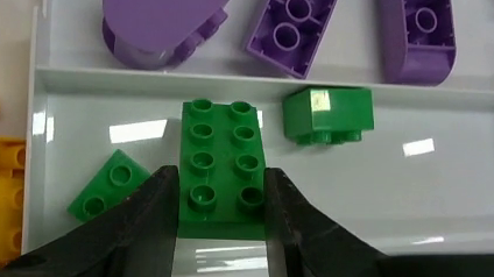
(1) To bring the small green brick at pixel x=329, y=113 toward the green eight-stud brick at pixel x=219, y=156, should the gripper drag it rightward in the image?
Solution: No.
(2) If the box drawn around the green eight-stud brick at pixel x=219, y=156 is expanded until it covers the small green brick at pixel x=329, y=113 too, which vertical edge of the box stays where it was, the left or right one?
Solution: Left.
